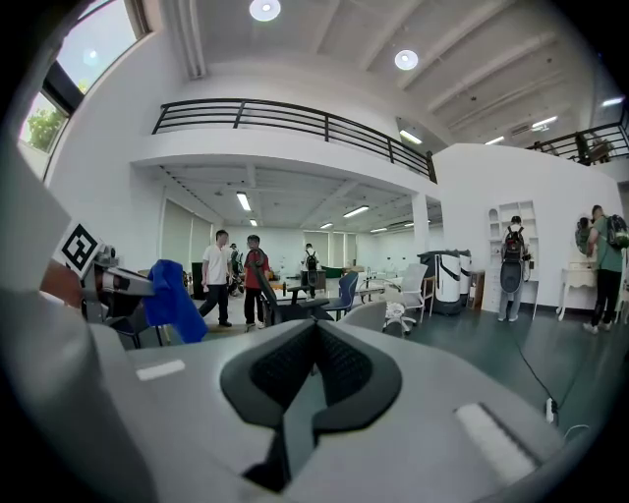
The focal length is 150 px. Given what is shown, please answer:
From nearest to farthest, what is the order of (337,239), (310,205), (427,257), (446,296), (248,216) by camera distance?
(446,296) < (427,257) < (310,205) < (248,216) < (337,239)

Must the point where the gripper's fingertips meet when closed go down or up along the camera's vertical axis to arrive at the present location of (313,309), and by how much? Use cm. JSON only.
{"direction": "down", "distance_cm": 42.3}

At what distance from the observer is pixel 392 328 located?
178.4 centimetres

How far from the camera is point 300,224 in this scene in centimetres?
611.6

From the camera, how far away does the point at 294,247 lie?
6080 millimetres

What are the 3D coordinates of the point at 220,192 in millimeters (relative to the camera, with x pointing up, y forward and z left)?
(1195, 2673, 1987)

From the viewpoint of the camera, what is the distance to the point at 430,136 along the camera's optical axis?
3.742 m

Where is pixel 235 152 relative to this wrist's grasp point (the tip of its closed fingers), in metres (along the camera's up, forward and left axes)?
(1.372, 1.564, 1.093)

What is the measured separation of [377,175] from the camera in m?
2.381

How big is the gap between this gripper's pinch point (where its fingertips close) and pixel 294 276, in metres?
6.132

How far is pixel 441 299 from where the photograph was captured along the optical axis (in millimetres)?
1963

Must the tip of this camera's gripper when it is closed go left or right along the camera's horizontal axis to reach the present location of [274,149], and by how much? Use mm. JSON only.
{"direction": "left", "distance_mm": 578}

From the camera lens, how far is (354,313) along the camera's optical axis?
2.325 feet

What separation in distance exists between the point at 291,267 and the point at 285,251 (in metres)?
0.694

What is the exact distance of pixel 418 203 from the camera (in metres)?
2.856

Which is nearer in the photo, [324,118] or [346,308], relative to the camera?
[346,308]

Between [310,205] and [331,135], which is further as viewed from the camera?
[310,205]

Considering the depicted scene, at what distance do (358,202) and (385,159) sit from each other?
5.425ft

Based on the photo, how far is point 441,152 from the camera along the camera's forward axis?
9.276 feet

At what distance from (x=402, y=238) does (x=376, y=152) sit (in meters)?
4.417

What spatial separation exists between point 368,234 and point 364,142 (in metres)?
4.589

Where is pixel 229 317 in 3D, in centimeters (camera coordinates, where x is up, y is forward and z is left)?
(-138.6, 259.8, 174.8)

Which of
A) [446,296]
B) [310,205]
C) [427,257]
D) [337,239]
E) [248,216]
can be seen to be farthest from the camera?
[337,239]

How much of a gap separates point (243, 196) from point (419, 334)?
13.071ft

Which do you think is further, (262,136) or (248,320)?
(248,320)

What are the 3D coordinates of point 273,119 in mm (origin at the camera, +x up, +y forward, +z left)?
(2227, 2010, 724)

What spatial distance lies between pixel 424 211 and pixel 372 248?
3.864 meters
